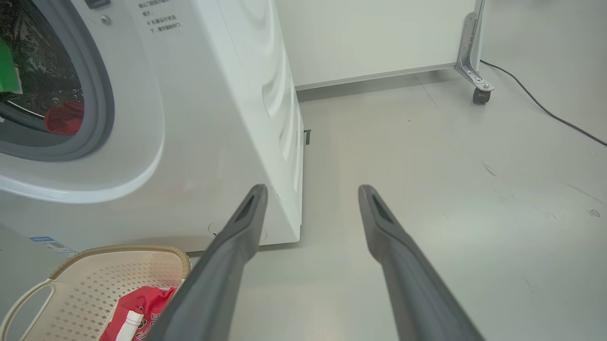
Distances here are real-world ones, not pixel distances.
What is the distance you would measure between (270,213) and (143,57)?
0.244m

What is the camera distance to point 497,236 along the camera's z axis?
398 millimetres

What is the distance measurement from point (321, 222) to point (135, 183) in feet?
1.203

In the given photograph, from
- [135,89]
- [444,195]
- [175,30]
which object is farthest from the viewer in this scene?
[444,195]

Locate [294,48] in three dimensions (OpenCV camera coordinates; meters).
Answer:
(-0.017, -0.483, 0.781)

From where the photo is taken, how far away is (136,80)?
0.245 meters

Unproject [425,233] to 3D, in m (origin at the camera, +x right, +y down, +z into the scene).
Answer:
(0.247, 0.086, 0.449)

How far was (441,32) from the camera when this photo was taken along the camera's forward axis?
2.386 ft

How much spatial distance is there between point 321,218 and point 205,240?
0.262 meters

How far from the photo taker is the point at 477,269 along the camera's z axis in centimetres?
37.1

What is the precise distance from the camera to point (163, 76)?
22.8 centimetres

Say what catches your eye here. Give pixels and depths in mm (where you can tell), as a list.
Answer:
- castor (479,95): 639 mm
- washing machine (213,118): 259 mm
- black cable (544,109)

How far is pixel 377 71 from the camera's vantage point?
32.38 inches

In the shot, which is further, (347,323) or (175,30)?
(347,323)

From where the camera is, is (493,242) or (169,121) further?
(493,242)

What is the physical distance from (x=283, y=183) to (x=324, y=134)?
46.5 cm

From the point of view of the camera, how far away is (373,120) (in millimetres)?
778

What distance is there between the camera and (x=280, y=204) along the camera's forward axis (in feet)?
1.155
